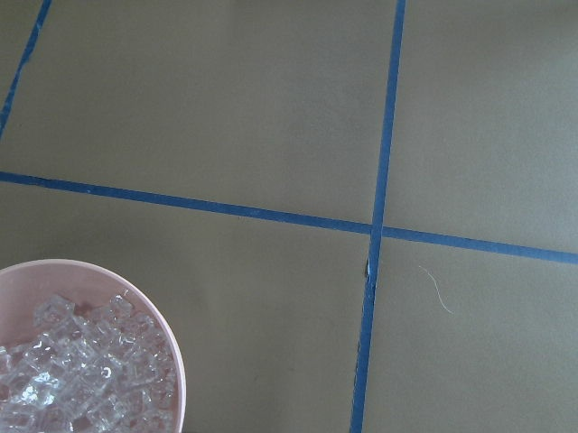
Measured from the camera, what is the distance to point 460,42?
1.513 ft

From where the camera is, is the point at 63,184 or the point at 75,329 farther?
the point at 63,184

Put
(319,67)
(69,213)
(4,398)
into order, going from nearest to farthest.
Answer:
(4,398) < (69,213) < (319,67)

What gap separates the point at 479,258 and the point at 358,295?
0.12 meters

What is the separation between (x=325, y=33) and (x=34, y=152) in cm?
33.5

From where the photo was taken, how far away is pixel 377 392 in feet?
1.21

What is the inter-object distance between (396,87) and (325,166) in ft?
0.39

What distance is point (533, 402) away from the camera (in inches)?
14.43

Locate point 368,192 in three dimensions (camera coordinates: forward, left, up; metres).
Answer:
(0.417, -0.079, 0.023)

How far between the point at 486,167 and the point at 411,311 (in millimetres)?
167

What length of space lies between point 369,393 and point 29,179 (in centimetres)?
39.2

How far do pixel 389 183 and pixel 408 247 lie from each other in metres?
0.07

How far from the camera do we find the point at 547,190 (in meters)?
0.42

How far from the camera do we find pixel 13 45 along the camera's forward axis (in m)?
0.47

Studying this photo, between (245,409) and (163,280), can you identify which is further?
(163,280)

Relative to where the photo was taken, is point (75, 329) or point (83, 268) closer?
point (83, 268)

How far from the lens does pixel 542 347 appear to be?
0.38 meters

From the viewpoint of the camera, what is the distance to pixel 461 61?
455mm

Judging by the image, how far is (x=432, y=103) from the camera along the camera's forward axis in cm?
44.2

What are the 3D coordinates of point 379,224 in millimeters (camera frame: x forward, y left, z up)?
(409, -88, -9)

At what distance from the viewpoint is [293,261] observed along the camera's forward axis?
1.313ft

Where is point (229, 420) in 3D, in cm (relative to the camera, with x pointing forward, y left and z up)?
(36.4, 5.3, -18.0)

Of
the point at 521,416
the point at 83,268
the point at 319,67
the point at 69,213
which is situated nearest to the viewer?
the point at 83,268
